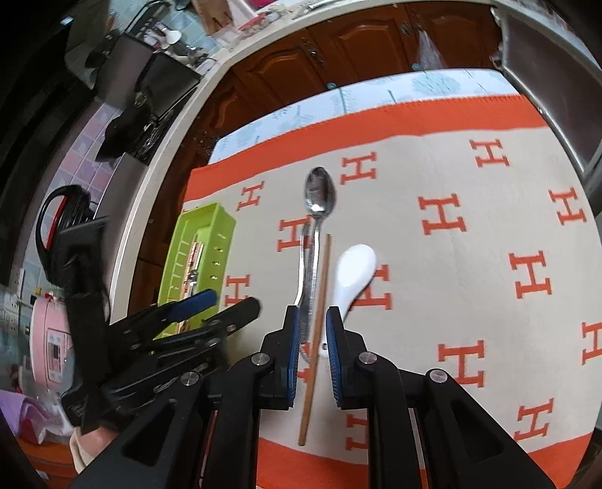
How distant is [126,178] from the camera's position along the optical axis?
1.336 feet

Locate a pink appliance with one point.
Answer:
(49, 338)

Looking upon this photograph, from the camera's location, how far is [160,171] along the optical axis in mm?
447

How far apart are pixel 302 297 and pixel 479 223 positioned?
20.5cm

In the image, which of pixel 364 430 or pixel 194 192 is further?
pixel 194 192

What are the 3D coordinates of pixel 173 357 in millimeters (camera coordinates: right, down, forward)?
(-78, 56, 105)

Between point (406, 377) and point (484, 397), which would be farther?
point (484, 397)

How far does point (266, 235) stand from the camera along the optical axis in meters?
0.30

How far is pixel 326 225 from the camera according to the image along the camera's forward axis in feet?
0.87

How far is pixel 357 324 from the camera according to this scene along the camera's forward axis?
0.704 feet

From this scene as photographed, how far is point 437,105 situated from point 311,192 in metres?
0.23

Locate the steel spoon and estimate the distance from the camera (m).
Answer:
(319, 192), 0.263 m

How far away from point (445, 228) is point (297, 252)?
16.9 centimetres

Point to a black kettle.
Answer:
[63, 210]

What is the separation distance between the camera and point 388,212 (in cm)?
23.5

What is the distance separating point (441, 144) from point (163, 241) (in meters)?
0.59

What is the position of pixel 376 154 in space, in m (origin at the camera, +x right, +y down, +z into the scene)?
(0.082, -0.132, 0.265)

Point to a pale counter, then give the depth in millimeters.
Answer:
(158, 165), 440 millimeters

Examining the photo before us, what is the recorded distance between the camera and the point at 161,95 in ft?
1.99

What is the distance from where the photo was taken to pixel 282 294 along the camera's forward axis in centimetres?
26.5

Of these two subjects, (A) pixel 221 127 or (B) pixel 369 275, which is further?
(A) pixel 221 127

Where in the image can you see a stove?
(158, 87)
